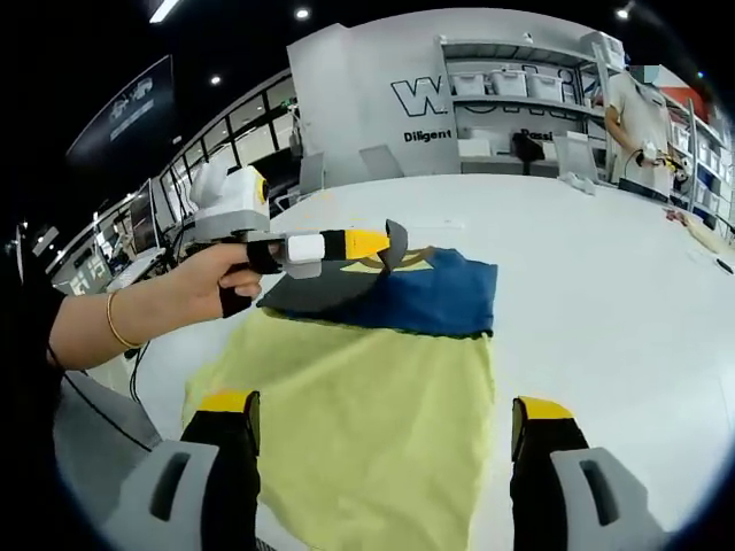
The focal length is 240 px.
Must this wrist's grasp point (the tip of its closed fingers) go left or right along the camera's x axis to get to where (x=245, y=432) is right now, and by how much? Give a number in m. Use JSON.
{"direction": "left", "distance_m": 0.062}

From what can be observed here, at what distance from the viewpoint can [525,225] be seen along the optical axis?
1.445ft

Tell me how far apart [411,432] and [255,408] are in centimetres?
13.4

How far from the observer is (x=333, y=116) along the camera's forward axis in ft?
6.991

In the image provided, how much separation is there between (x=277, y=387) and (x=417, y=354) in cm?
15.7

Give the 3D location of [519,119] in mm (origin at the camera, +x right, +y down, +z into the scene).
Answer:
(1436, -1744, 1748)

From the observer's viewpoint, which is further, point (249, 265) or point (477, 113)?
point (477, 113)

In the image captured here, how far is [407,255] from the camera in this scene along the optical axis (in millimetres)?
411

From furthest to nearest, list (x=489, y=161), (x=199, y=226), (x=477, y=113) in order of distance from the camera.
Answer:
(x=477, y=113), (x=489, y=161), (x=199, y=226)

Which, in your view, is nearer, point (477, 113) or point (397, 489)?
point (397, 489)

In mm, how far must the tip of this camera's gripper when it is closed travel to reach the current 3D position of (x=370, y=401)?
94

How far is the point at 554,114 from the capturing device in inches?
60.61

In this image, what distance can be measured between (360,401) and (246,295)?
0.144 m

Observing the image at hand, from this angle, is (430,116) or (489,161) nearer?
(489,161)

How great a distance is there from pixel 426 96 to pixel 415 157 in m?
0.738

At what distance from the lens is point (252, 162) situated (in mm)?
3199

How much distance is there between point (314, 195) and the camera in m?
1.110

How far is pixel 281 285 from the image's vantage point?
406 mm

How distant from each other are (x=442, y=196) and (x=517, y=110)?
7.296 feet

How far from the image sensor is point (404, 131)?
223.2cm

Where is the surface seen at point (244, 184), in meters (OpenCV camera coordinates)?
(-0.118, -0.090, 0.171)

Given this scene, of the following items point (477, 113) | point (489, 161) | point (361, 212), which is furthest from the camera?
point (477, 113)

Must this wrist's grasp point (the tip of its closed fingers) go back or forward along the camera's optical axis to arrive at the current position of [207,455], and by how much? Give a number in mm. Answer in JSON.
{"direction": "back", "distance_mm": 76}

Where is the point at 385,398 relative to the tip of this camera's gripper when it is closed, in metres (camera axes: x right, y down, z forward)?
(-0.007, 0.046, 0.078)

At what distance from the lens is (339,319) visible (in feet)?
0.999

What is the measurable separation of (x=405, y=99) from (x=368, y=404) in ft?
9.161

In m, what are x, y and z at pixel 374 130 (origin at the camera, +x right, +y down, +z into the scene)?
(-0.067, -1.743, 2.264)
